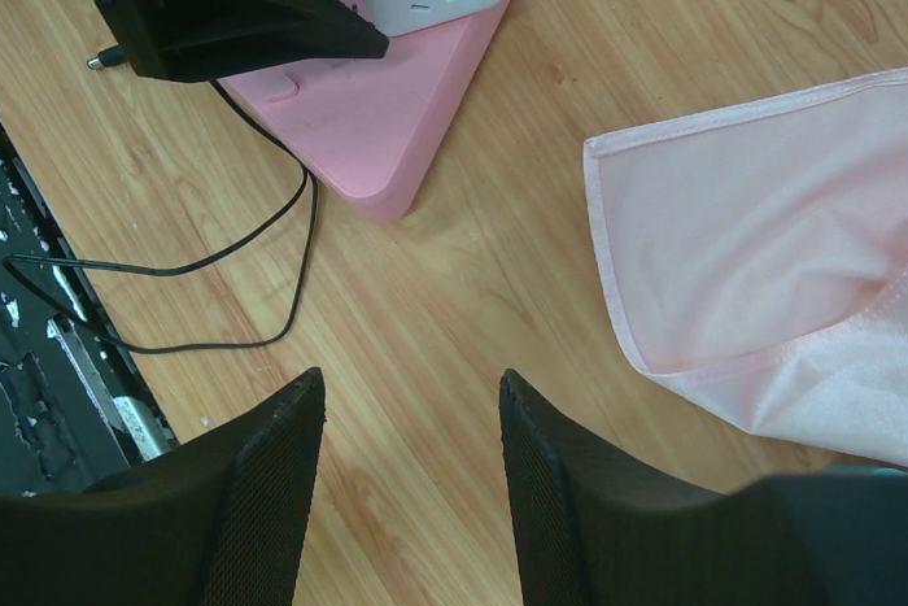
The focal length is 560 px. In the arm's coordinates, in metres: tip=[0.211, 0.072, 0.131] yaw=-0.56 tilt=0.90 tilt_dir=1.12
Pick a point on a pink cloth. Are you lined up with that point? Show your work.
Pink cloth: pixel (791, 206)
Spot straight below the gripper: (453, 356)
Gap right in the image ≈ 0.147 m
Gap up in the image ≈ 0.066 m
Image right, in the arm's axes = (cos(yaw), sin(yaw)) = (cos(-0.56), sin(-0.56)) = (0.847, -0.531)
Image up, in the arm's axes = (-sin(yaw), cos(yaw)) = (0.531, 0.847)
Move = gap right × image right + gap up × image up = 0.147 × (0.847, -0.531) + 0.066 × (0.531, 0.847) = (0.160, -0.022) m
Goal = tip + move = (0.211, 0.072) + (0.160, -0.022) = (0.371, 0.050) m
Distance to move = √(0.160² + (-0.022)²) = 0.162 m
Lined up (within 0.02 m)? 0.162 ≥ 0.02, so no
